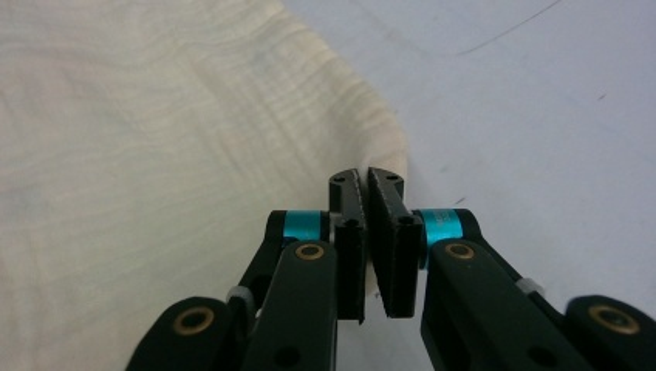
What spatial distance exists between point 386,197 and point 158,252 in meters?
0.09

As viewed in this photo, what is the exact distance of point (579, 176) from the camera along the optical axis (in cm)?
13.4

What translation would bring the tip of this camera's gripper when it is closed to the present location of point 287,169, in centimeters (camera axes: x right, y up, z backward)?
(-2.6, 1.3, -3.0)

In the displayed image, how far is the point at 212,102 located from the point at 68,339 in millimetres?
109

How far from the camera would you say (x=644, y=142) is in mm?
139

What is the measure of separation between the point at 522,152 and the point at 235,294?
12.9cm

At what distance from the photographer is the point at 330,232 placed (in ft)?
0.28

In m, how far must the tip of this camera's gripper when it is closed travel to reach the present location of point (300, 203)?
0.02

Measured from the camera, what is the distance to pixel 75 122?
0.16 metres

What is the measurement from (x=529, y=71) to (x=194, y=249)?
0.556 ft

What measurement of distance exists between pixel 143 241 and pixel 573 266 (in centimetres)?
16.0

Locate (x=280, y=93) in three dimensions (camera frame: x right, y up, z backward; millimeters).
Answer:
(-22, 44, -160)

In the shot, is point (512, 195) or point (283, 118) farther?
point (283, 118)

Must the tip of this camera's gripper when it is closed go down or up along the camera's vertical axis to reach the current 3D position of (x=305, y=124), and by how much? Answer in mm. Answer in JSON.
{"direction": "up", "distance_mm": 33}

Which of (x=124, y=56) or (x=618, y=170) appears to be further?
(x=124, y=56)

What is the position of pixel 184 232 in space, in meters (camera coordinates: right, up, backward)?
(-0.056, -0.019, -0.132)

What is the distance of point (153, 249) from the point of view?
5.09 inches

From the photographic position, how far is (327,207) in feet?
0.39

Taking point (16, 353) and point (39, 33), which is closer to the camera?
point (16, 353)

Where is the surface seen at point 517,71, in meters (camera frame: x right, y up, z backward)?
(0.090, 0.054, -0.159)

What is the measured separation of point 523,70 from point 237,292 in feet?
0.54

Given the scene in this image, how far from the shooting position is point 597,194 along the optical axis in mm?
130

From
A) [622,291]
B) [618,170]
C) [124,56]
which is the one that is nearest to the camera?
[622,291]

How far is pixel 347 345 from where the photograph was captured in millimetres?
111

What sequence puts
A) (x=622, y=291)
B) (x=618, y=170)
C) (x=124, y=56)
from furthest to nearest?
(x=124, y=56)
(x=618, y=170)
(x=622, y=291)

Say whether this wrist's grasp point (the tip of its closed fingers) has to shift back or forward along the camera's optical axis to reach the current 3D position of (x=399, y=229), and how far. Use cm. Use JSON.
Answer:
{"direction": "back", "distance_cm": 3.7}

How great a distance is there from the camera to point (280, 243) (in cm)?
8.3
